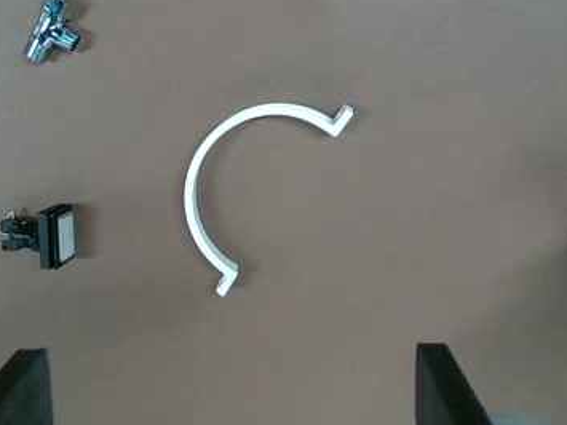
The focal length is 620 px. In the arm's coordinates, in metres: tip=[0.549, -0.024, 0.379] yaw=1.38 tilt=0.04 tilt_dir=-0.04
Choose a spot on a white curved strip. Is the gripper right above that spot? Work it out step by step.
White curved strip: pixel (328, 125)
Where the gripper would land: (260, 140)
Offset right in the image: about 0.057 m
Offset up in the image: about 0.015 m
Image right, in the arm's axes = (cos(yaw), sin(yaw)) = (cos(1.38), sin(1.38)) = (0.190, 0.982)
Image up, in the arm's axes = (-sin(yaw), cos(yaw)) = (-0.982, 0.190)
Move = offset right * image right + offset up * image up = 0.057 * (0.190, 0.982) + 0.015 * (-0.982, 0.190) = (-0.004, 0.059) m
Goal = tip + move = (0.549, -0.024) + (-0.004, 0.059) = (0.545, 0.035) m
Distance to move = sqrt((-0.004)^2 + 0.059^2) = 0.059 m
Lined up (within 0.02 m)? 0.059 >= 0.02, so no
